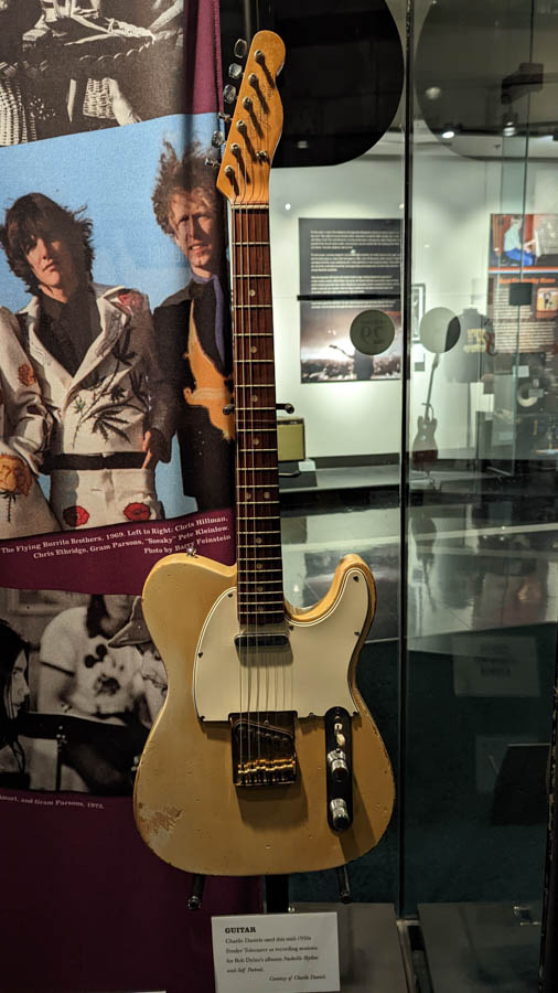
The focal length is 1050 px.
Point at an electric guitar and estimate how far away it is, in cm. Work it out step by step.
Position in the image: (234, 627)
Endpoints: (254, 38), (260, 872)
Size in pixels = sqrt((260 - 254)^2 + (872 - 38)^2) = 834 px
True size ≈ 96.2 cm
Depth = focal length * true size / size in pixels = 1050 * 96.2 / 834 = 121.1 cm
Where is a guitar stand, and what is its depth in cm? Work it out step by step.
Position in the image: (271, 892)
Endpoints: (190, 894), (349, 887)
Size in pixels = sqrt((349 - 190)^2 + (894 - 887)^2) = 159 px
True size ≈ 19.8 cm
Depth = focal length * true size / size in pixels = 1050 * 19.8 / 159 = 130.8 cm
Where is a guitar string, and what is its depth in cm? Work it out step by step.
Position in the image: (254, 433)
Endpoints: (245, 141), (258, 764)
Size in pixels = sqrt((258 - 245)^2 + (764 - 141)^2) = 623 px
True size ≈ 70.9 cm
Depth = focal length * true size / size in pixels = 1050 * 70.9 / 623 = 119.5 cm
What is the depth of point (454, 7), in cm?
141.8
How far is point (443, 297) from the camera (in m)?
1.539
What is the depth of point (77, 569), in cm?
147.3
